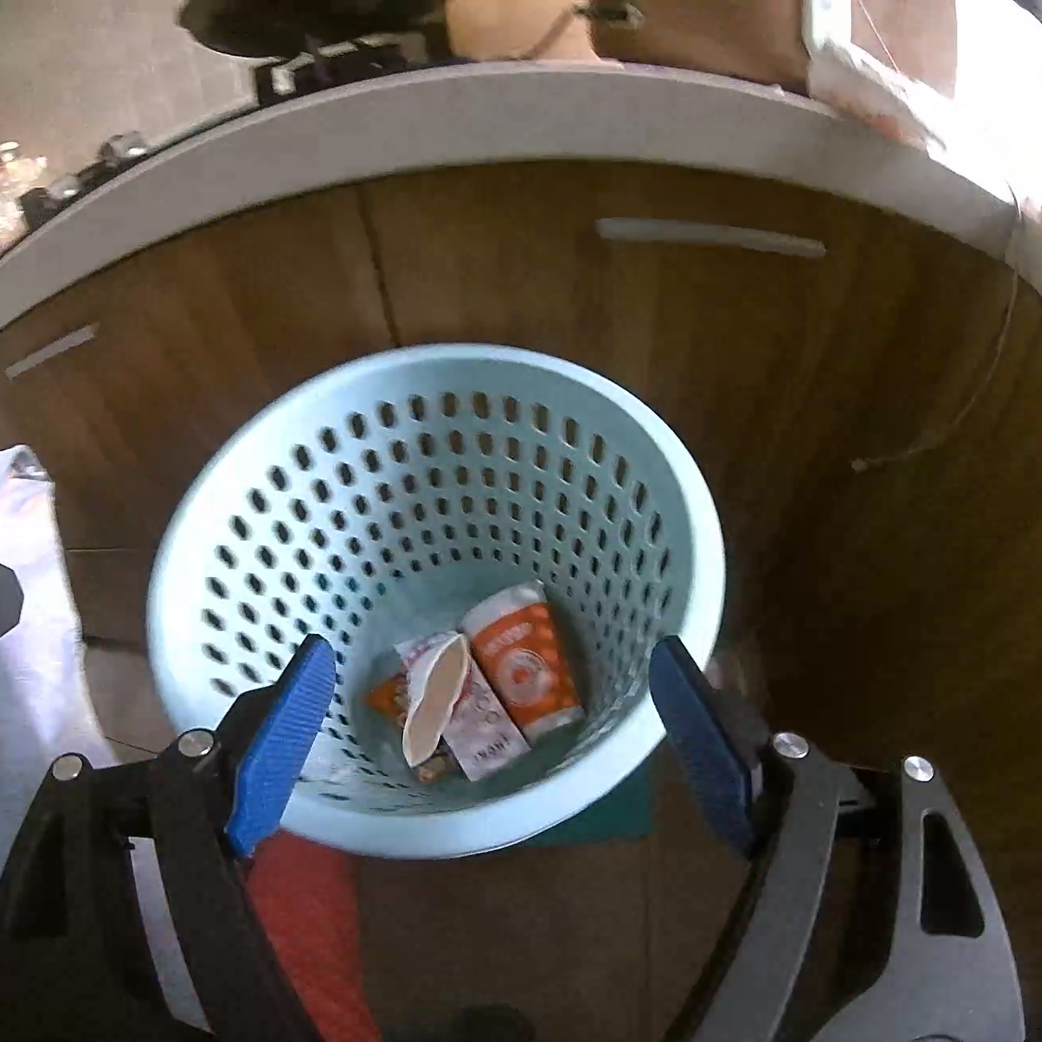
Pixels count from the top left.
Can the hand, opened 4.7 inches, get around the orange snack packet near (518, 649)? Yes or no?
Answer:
Yes.
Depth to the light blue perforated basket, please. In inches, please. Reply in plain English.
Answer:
The camera sees the light blue perforated basket at a depth of 14.0 inches.
